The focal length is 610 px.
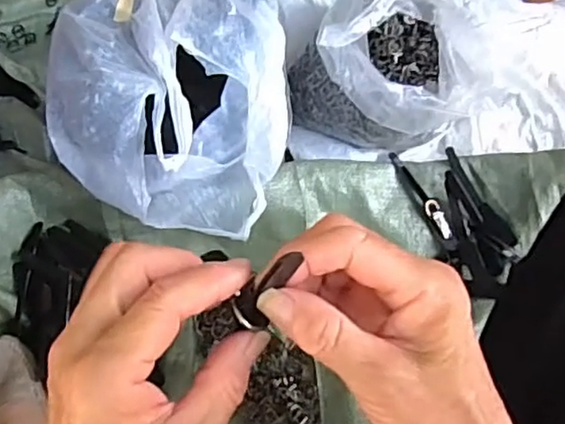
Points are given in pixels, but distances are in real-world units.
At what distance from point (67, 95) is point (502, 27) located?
539 millimetres

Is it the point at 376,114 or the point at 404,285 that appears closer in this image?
the point at 404,285

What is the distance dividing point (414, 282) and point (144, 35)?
0.47 metres

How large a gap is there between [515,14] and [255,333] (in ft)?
2.30

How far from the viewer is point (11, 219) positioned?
658 mm

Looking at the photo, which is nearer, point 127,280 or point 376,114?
point 127,280

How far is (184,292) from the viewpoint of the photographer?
0.23 metres

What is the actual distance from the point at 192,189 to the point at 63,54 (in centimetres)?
20.8

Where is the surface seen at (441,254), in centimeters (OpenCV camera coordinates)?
(17.0, 4.1, 72.4)

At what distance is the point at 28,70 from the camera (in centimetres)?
73.5

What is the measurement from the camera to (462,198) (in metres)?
0.73

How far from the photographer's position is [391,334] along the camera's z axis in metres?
0.25

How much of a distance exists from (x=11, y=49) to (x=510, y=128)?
2.161 feet

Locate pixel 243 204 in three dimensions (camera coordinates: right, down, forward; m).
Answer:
(-0.045, -0.010, 0.659)

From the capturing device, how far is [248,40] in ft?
1.99

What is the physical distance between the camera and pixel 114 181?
0.60 metres

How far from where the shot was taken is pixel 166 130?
0.60m

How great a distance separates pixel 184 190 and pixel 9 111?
283 mm

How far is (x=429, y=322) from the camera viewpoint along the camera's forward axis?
0.24 meters

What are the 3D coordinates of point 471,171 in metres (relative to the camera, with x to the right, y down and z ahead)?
(0.209, -0.052, 0.735)
